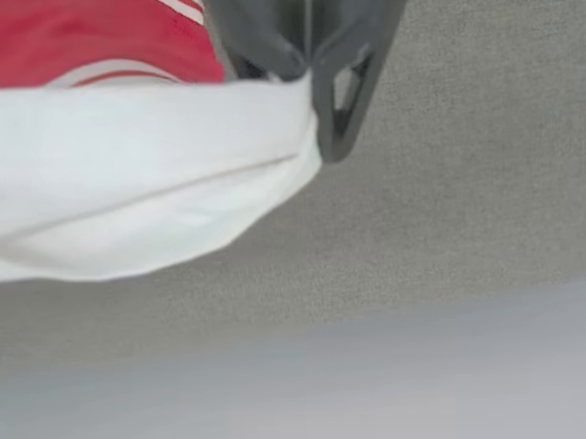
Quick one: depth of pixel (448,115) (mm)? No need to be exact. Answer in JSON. {"value_mm": 375}
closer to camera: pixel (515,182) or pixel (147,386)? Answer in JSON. {"value": "pixel (515,182)"}
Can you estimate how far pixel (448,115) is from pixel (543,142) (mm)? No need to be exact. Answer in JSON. {"value_mm": 72}
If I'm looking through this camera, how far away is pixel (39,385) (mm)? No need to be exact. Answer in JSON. {"value_mm": 581}
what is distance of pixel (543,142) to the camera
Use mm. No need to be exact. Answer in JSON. {"value_mm": 388}
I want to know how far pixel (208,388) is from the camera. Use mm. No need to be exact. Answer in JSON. {"value_mm": 558}
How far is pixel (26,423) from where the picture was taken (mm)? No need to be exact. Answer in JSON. {"value_mm": 537}
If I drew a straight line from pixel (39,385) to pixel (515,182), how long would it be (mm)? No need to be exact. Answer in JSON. {"value_mm": 491}
